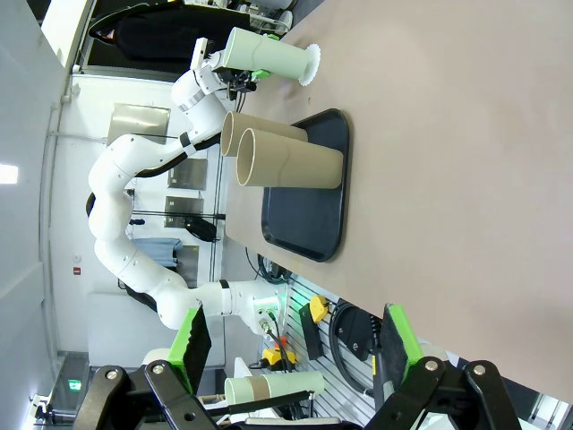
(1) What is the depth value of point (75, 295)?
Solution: ~12.2 feet
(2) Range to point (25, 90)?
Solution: ~7.4 feet
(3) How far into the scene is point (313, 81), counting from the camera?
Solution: ~2.0 feet
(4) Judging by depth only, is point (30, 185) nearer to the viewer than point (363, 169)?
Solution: no
